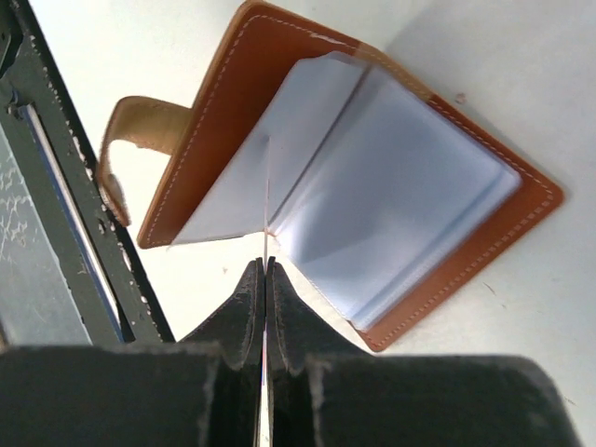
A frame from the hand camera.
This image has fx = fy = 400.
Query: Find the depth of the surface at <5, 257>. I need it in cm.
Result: I'd say 47.4cm.
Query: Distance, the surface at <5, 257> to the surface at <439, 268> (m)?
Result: Close to 0.524m.
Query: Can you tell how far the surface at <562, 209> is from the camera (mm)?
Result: That's 142mm.
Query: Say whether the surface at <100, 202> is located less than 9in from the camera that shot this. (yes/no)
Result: No
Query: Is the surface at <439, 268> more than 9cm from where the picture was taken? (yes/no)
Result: Yes
